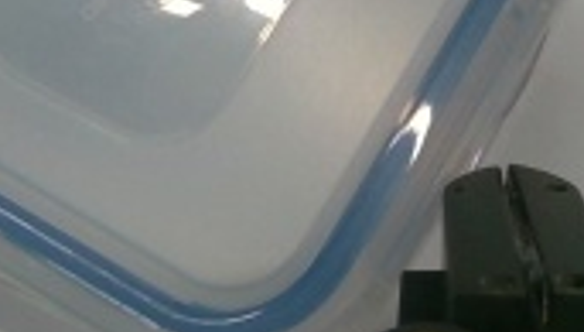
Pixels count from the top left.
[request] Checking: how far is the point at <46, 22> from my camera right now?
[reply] about 19.8cm
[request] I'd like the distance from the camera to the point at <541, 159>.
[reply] about 16.0cm
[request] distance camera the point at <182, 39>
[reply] about 18.9cm
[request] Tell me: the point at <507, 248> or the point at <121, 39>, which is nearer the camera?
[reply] the point at <507, 248>
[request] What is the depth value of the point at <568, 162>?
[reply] about 15.8cm
